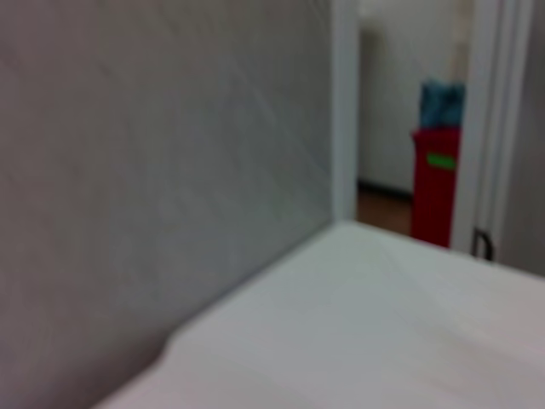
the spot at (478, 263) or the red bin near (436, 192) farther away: The red bin near (436, 192).
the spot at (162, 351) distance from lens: 65 centimetres.
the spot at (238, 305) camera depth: 69 centimetres.
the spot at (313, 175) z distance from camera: 83 centimetres.
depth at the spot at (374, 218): 248 centimetres.
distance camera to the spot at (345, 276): 74 centimetres.
